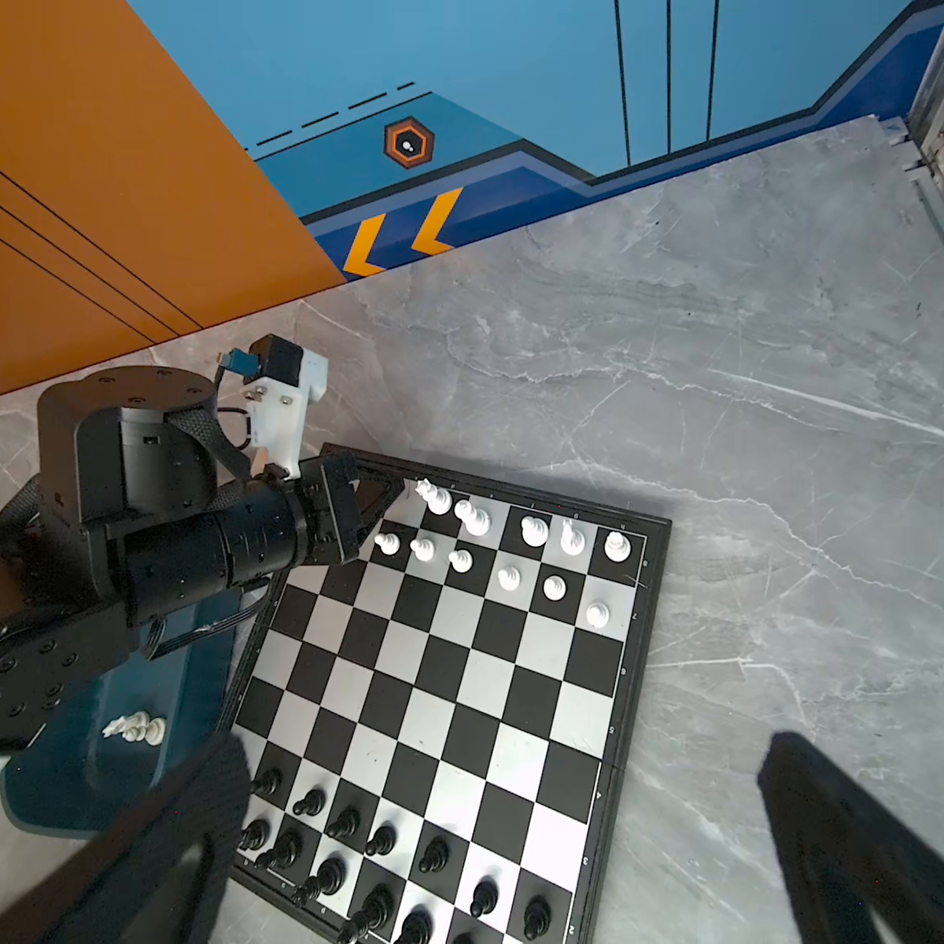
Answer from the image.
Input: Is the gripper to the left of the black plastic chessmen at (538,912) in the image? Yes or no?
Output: yes
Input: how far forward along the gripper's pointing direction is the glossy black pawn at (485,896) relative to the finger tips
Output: The glossy black pawn at (485,896): 11.9 centimetres.
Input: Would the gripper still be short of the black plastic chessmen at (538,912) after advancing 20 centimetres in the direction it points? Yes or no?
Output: no
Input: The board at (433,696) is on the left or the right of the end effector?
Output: Easy: left.
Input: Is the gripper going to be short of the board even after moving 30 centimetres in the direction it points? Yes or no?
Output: no
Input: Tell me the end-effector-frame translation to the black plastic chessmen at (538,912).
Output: The gripper should go 2.5 centimetres right, 29.1 centimetres down and 10.9 centimetres forward.
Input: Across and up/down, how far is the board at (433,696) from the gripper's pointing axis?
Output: The in-plane displacement from the gripper axis to the board at (433,696) amounts to 4.7 centimetres left and 23.6 centimetres down.
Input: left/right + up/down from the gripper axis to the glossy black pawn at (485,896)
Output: 0.8 centimetres left and 29.2 centimetres down, roughly.
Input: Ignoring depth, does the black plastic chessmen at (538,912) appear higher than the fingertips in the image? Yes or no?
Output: No.
